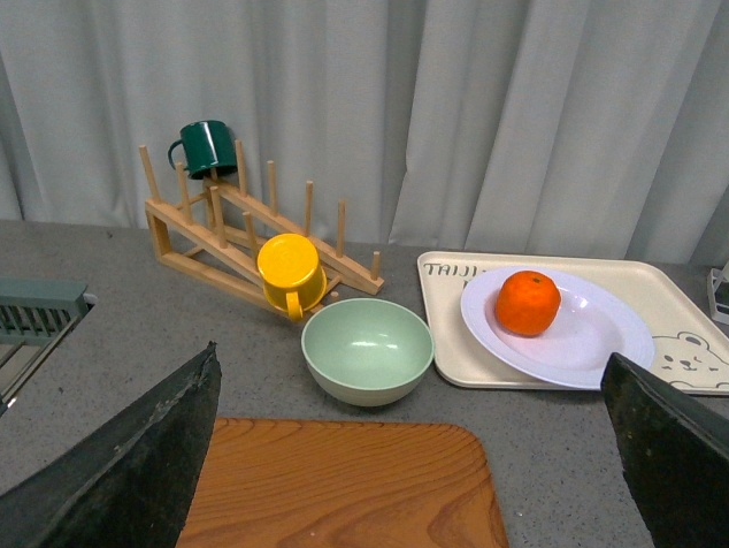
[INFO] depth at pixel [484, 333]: 53.9 centimeters.
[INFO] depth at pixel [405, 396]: 47.5 centimeters.
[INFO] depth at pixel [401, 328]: 51.4 centimeters.
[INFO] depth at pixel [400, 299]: 62.9 centimeters.
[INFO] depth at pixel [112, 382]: 47.3 centimeters.
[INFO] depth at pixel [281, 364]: 50.9 centimeters.
